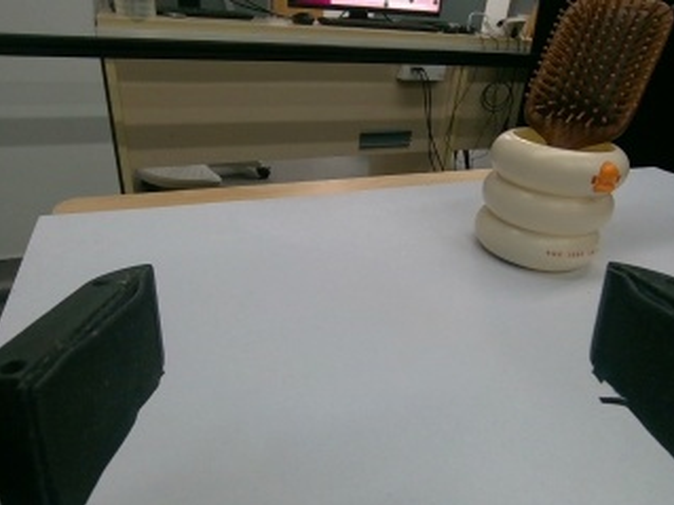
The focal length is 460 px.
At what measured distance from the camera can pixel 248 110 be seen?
1.44 m

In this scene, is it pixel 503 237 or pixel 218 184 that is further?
pixel 218 184

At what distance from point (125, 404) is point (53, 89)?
1.39m

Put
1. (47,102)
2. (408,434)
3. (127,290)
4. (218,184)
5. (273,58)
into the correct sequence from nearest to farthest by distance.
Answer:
1. (127,290)
2. (408,434)
3. (273,58)
4. (47,102)
5. (218,184)

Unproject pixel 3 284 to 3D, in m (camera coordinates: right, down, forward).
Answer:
(-1.003, 0.096, 1.344)

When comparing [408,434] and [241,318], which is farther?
[241,318]

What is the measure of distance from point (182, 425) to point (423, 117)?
5.207 feet

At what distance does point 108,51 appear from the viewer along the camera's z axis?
93.8 centimetres

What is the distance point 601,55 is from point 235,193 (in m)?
0.37

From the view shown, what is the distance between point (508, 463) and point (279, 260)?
217mm

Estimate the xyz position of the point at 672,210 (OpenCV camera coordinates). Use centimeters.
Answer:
(38.7, -4.9, 53.4)

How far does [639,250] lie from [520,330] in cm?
21.0

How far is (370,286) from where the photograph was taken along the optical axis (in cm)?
34.1

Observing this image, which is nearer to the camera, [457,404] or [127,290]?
[127,290]

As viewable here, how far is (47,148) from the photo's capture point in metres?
1.23

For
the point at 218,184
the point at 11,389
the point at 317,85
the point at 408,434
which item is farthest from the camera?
the point at 218,184

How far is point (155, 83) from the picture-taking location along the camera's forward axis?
1291mm

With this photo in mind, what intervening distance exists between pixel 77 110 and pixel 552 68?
1247mm

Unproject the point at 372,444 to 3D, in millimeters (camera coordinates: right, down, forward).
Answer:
(17, 91, 216)

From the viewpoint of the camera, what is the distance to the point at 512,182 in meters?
0.36

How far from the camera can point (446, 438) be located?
0.22m

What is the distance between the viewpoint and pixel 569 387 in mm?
262

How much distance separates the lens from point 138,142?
1.36 metres
